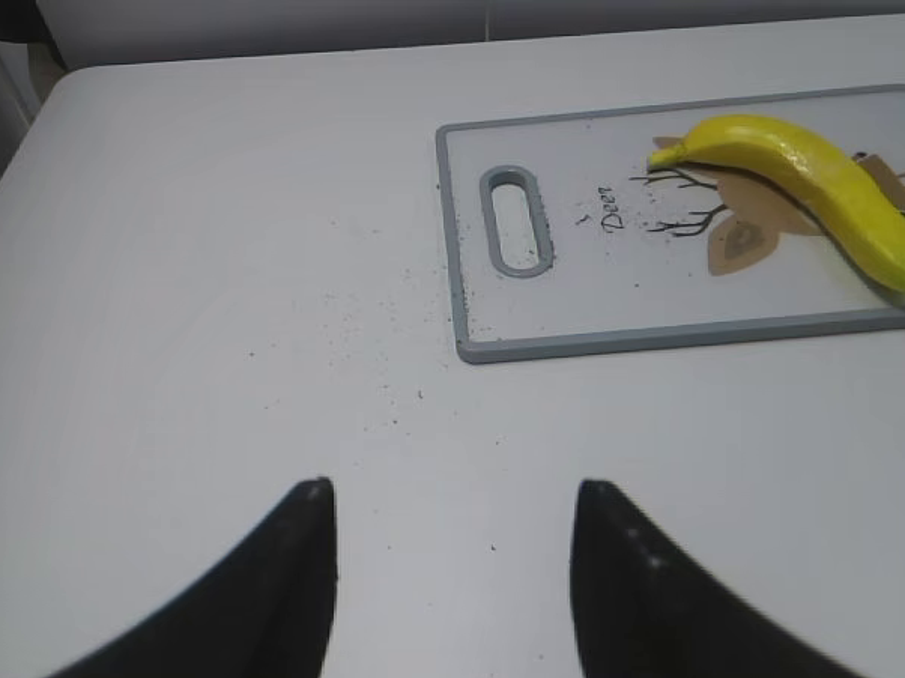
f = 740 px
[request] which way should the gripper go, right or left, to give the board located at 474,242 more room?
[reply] left
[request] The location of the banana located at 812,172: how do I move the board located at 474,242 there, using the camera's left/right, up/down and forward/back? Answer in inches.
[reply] right 8.2 inches, then up 1.6 inches, then back 0.7 inches
